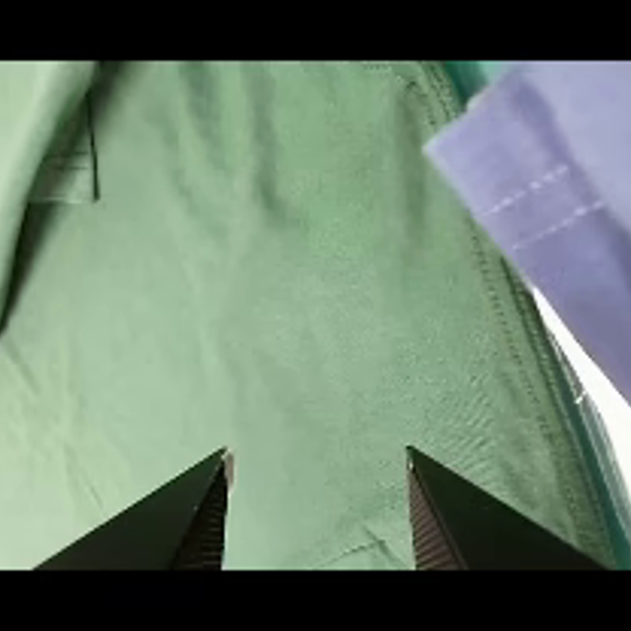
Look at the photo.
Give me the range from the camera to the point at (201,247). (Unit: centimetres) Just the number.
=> 30.0
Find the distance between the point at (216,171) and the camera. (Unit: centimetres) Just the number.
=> 28.1
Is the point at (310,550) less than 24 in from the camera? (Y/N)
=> Y
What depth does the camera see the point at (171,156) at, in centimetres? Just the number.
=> 29.5
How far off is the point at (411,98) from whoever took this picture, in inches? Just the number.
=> 8.6
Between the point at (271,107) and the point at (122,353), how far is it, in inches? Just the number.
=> 6.6
